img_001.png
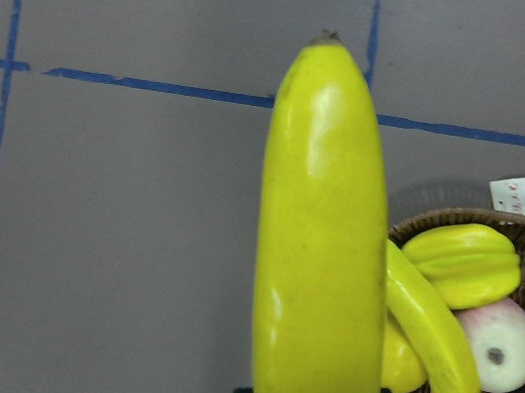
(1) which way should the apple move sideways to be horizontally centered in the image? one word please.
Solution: left
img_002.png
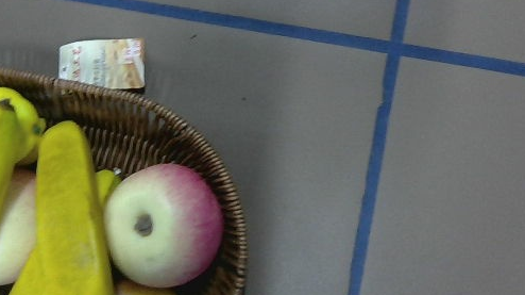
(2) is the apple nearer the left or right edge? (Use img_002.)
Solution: left
